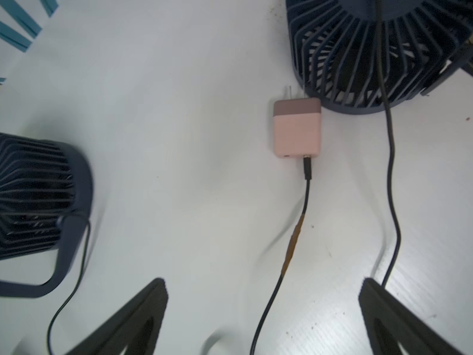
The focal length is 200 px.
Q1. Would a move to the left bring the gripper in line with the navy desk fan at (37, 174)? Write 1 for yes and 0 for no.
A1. 1

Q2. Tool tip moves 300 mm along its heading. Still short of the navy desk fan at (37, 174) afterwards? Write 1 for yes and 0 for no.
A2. 0

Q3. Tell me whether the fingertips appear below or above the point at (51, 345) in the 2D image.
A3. above

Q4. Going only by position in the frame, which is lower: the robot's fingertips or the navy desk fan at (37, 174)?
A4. the robot's fingertips

